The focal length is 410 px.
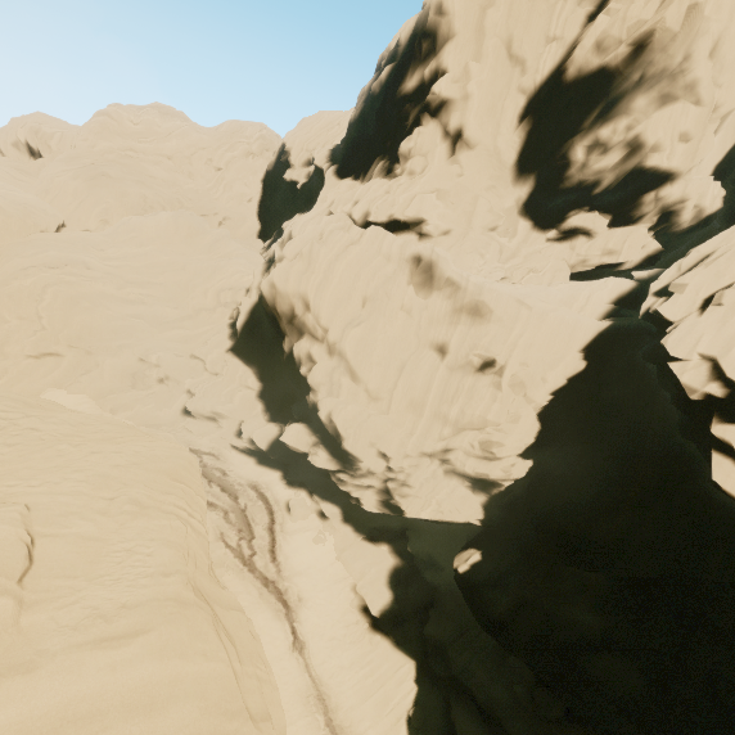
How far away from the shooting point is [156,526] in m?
12.5

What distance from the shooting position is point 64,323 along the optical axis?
96.6ft

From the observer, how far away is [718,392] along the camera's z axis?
14141 millimetres

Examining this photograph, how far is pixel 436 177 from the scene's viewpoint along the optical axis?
24290 mm

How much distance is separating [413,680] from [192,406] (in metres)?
21.3

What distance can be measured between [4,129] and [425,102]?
174 ft

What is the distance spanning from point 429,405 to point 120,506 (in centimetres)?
1489

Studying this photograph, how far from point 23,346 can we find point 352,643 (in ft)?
96.2

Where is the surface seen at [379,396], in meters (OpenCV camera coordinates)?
(0.69, 1.59, 23.42)

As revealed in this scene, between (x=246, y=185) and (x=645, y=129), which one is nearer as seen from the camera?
(x=645, y=129)

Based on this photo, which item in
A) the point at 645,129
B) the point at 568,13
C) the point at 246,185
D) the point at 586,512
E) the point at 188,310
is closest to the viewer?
the point at 586,512

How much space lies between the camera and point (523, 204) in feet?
94.6

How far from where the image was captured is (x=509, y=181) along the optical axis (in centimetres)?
2648

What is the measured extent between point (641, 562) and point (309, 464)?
696 inches

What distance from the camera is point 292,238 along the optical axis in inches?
1074

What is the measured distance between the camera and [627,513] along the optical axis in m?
16.6

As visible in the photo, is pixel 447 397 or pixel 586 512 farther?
pixel 447 397

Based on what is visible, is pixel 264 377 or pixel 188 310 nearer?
pixel 264 377

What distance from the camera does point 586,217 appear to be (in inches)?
1135

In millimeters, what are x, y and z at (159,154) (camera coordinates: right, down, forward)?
(-23823, -24481, 46329)

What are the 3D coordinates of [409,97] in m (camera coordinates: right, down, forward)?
(2.55, -16.61, 24.54)

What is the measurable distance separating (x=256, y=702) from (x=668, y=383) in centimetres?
1822

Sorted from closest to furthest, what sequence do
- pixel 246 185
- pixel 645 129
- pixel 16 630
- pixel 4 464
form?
pixel 16 630 → pixel 4 464 → pixel 645 129 → pixel 246 185
